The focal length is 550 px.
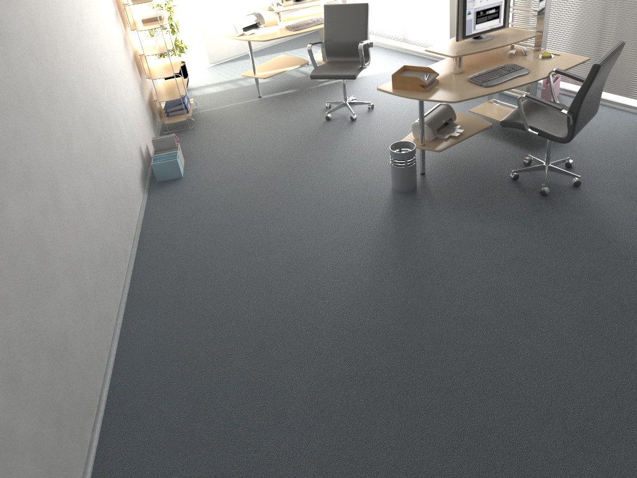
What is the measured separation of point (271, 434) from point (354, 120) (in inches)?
150

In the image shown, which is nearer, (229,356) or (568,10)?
(229,356)

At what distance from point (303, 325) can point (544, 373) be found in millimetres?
1402

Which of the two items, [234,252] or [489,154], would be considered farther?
[489,154]

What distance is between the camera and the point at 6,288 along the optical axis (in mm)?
2388

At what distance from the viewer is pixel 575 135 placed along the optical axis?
3.91 m

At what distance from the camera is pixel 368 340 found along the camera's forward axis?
329 cm

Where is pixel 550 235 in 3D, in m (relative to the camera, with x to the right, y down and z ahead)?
(1.62, -0.02, 3.86)

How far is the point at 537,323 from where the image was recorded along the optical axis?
322 centimetres

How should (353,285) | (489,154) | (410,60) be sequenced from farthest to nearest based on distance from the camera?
(410,60) → (489,154) → (353,285)

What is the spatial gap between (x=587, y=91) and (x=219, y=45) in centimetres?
565

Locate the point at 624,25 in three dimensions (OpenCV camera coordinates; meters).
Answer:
(2.76, -1.93, 4.99)

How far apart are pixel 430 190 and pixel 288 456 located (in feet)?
8.39

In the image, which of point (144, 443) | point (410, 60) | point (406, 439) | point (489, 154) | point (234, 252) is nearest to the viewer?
point (406, 439)

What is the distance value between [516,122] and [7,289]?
11.5ft

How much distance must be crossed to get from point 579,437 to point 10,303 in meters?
2.67

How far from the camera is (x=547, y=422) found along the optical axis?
106 inches

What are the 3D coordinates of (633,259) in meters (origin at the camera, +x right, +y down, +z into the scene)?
(2.03, 0.13, 3.56)

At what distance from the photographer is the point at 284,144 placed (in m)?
5.58

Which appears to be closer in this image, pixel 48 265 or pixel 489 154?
pixel 48 265

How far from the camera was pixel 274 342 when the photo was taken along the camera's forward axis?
3.37 meters

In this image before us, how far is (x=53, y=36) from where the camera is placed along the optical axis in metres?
3.55

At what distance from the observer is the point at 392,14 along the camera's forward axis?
290 inches
